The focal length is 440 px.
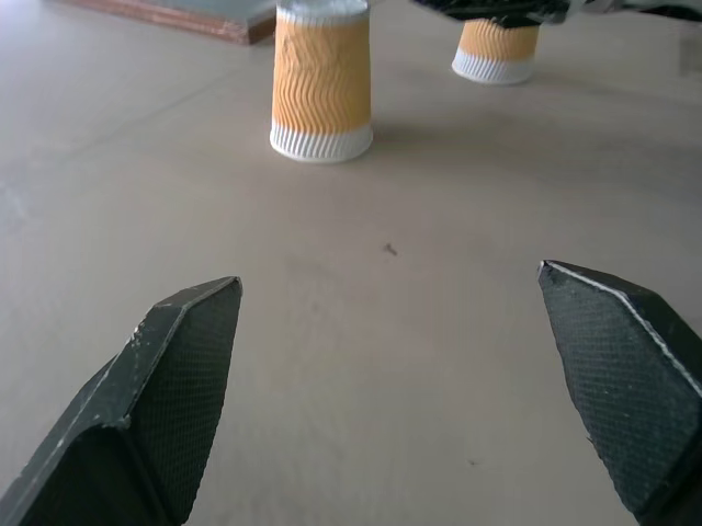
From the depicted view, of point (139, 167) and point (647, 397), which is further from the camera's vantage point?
point (139, 167)

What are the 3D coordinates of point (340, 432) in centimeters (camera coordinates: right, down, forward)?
(-0.4, 6.1, 15.7)

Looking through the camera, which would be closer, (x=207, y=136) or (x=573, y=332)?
(x=573, y=332)

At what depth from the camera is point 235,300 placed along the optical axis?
10.1 cm

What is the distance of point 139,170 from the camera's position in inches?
10.55

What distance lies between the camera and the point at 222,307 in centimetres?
9.2

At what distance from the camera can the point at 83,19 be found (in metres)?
0.462

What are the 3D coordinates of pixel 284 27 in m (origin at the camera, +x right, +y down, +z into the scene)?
(-0.039, -0.141, 0.254)

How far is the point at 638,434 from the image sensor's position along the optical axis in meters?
0.068

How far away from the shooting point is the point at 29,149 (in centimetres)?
28.0

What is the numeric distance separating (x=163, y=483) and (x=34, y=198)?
9.74 inches

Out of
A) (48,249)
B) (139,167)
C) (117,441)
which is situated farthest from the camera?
(139,167)

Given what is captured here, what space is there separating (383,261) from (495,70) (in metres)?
0.266

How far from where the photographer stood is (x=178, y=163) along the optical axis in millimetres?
275

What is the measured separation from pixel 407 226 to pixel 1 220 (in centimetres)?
22.1

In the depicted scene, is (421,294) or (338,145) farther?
(338,145)

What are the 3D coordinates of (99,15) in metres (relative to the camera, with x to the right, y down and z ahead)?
(-0.279, -0.278, 0.472)

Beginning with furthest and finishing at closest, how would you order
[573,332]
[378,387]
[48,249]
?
[48,249] > [378,387] > [573,332]

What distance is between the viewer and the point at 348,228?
0.788ft

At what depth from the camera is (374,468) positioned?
0.148 m

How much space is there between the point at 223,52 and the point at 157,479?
1.436ft

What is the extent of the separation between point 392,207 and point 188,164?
0.133 metres

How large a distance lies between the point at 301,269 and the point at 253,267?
2.3 centimetres
